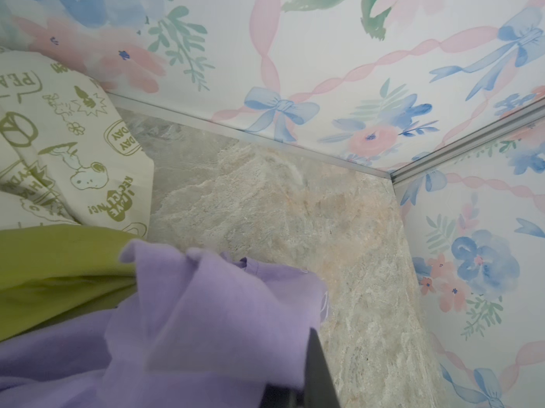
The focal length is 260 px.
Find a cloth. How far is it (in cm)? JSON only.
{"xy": [13, 280], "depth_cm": 17.0}
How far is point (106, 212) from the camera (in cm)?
26.9
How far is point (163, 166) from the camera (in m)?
0.371
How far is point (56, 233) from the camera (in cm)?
20.7
